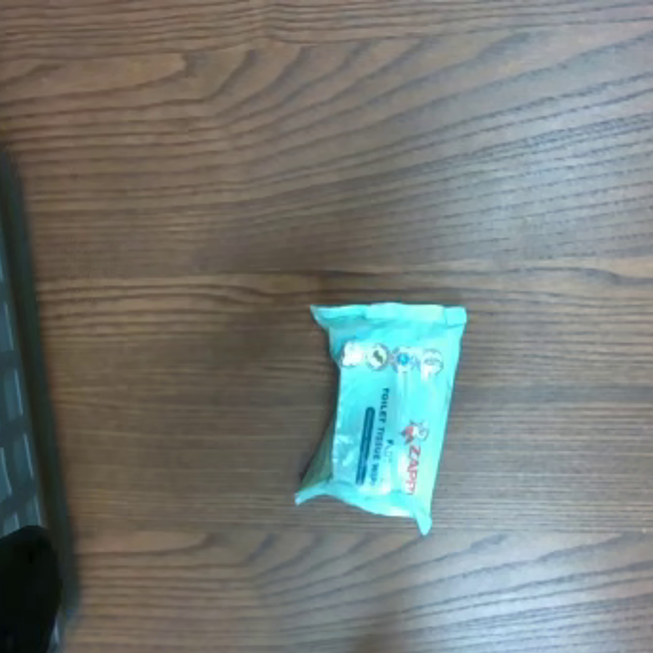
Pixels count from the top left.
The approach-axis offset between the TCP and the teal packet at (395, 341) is 23.8 cm.
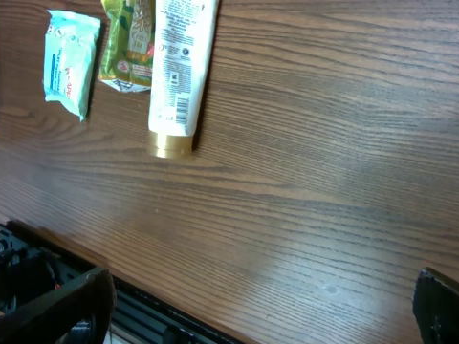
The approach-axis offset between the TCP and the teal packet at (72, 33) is 35.1 cm.
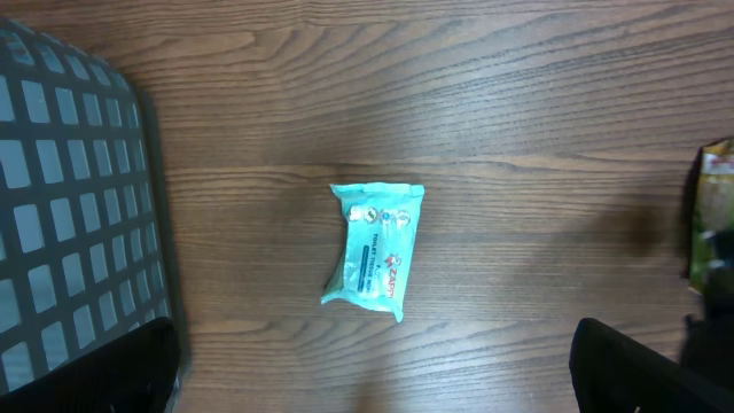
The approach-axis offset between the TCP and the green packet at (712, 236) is 21.0 cm.
